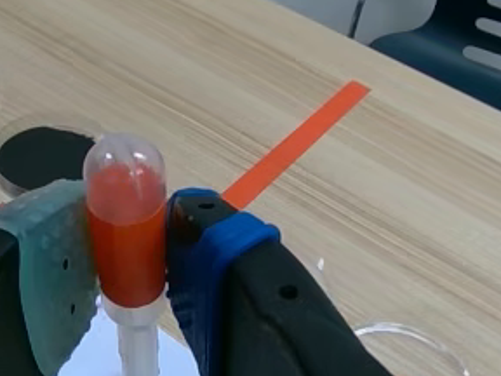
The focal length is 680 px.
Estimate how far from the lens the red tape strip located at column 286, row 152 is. Approx. 21.2 inches.
